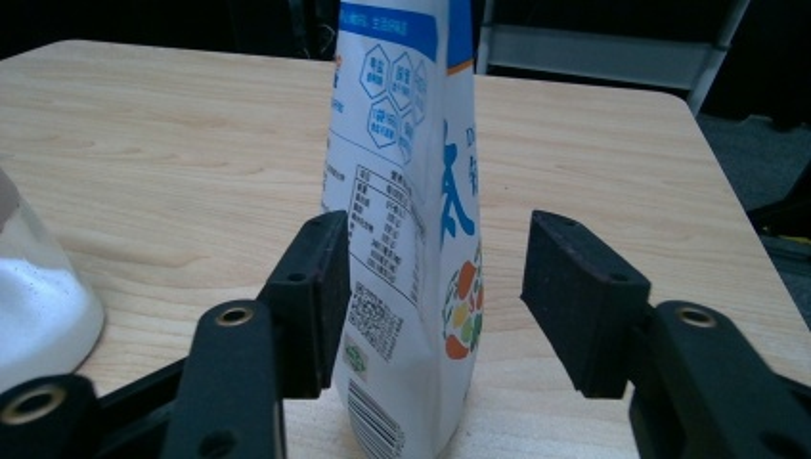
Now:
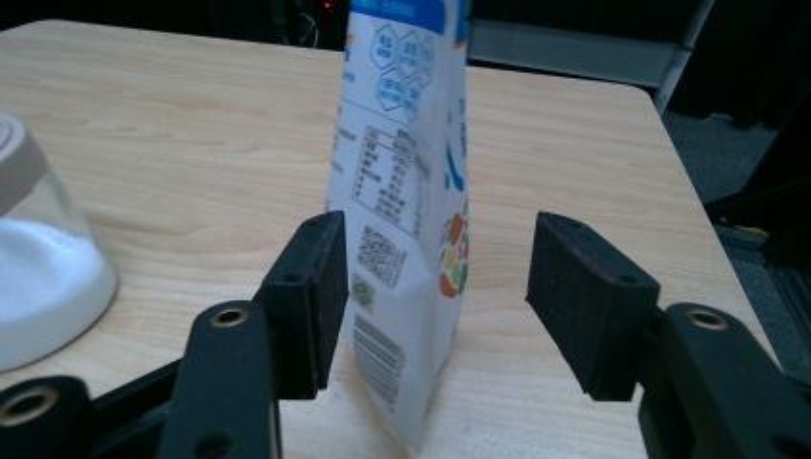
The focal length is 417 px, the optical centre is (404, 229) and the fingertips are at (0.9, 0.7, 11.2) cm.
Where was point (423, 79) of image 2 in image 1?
[417, 113]
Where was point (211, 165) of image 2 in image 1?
[214, 188]
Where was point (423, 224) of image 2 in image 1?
[421, 288]
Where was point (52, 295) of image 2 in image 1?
[26, 342]
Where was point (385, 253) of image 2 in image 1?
[379, 316]
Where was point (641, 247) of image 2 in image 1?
[684, 281]
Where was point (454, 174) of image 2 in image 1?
[462, 218]
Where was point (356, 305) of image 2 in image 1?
[349, 369]
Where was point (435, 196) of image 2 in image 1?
[432, 255]
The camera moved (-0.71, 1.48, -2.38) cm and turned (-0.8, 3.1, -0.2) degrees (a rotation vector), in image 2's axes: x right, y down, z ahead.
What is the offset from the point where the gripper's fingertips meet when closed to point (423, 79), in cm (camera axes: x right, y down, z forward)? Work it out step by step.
Match in image 1: (417, 113)
Lens distortion: small
Without the rotation = (417, 113) rotated by (0.8, -3.1, 0.2) degrees = (395, 107)
Parallax in x = 395 − 423 = -28 px
Pixels from centre = 395 − 404 = -9 px
Depth = (focal length × move right − pixels from centre × move ahead) ÷ parallax = (417 × (-0.71) − (-9) × (-2.38)) ÷ (-28) = (-296.07 − 21.42) ÷ (-28) = -317.49 ÷ (-28) = 11.3 cm
Right of the camera = (x − centre x) × depth ÷ focal length = (423 − 404) × 11.3 ÷ 417 = 0.5 cm
Down from the camera = (y − centre y) × depth ÷ focal length = (79 − 229) × 11.3 ÷ 417 = -4.1 cm
From the fingertips = (right, down, depth) − fingertips = (0.5, -4.1, 11.3) − (0.9, 0.7, 11.2) = (-0.4, -4.8, 0.1) cm
Between the fingers? no
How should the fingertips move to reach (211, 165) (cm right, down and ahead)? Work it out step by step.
Match in image 1: (214, 188)
Lens distortion: small
Without the rotation = (214, 188) rotated by (0.8, -3.1, 0.2) degrees = (186, 180)
Parallax in x = 186 − 211 = -25 px
Pixels from centre = 186 − 404 = -218 px
Depth = (focal length × move right − pixels from centre × move ahead) ÷ parallax = (417 × (-0.71) − (-218) × (-2.38)) ÷ (-25) = (-296.07 − 518.84) ÷ (-25) = -814.91 ÷ (-25) = 32.6 cm
Right of the camera = (x − centre x) × depth ÷ focal length = (211 − 404) × 32.6 ÷ 417 = -15.1 cm
Down from the camera = (y − centre y) × depth ÷ focal length = (165 − 229) × 32.6 ÷ 417 = -5.0 cm
From the fingertips = (right, down, depth) − fingertips = (-15.1, -5.0, 32.6) − (0.9, 0.7, 11.2) = (-16.0, -5.7, 21.4) cm
Between the fingers? no
